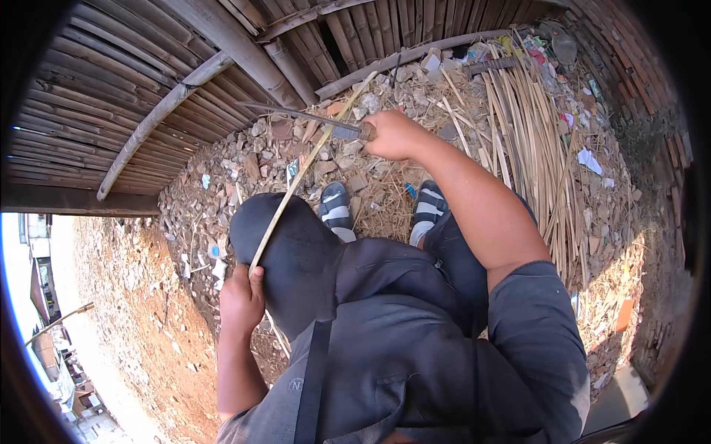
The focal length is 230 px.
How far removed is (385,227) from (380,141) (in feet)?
1.324

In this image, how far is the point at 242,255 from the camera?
375 millimetres

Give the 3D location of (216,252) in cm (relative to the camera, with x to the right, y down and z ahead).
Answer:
(-58.5, 14.4, 84.8)

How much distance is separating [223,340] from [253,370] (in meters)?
0.076

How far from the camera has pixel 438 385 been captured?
0.540 feet

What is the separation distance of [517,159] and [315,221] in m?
0.692

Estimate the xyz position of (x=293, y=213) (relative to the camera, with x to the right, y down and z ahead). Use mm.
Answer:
(-106, -10, 402)

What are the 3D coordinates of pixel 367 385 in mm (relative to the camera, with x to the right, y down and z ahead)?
(16, 174, 191)

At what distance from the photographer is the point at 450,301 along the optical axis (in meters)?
0.346

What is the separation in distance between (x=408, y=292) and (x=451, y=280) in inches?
3.21

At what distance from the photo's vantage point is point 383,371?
0.209 metres

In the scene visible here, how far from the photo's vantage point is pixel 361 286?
0.330 meters

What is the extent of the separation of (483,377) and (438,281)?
0.656 ft

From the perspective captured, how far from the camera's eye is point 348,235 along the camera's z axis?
2.179 feet

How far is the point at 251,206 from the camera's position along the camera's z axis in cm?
37.6

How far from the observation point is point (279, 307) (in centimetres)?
38.9

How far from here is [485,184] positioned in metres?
0.257
